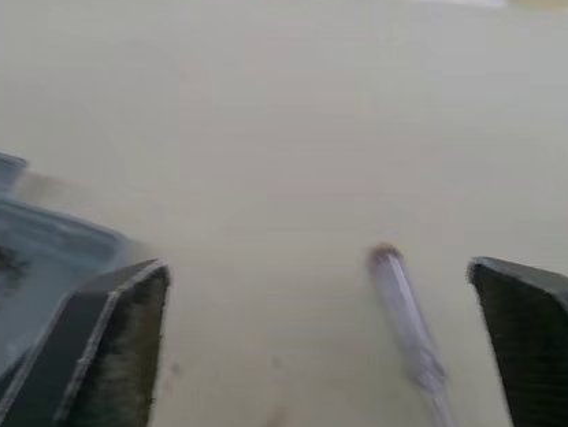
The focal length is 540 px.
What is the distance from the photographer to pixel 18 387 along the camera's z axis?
0.194 ft

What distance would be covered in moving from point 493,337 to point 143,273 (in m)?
0.062

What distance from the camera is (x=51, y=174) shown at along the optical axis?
28.8cm

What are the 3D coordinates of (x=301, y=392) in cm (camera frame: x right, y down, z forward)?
(0.6, 6.0, 17.7)

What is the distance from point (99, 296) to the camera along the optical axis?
7.3 cm

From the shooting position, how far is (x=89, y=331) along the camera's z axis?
0.066m

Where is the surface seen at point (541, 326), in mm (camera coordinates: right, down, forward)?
(37, 16, 76)

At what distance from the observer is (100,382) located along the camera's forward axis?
0.063 meters

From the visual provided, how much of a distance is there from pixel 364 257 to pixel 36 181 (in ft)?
0.590

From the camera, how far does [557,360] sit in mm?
71

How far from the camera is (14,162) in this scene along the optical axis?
261 millimetres

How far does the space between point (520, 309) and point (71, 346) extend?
65mm

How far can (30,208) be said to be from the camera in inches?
9.46

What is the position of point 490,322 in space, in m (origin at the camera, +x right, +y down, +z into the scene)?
(0.037, 0.019, 0.095)

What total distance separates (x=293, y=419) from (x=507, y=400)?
9.4cm

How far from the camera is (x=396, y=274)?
0.709 feet
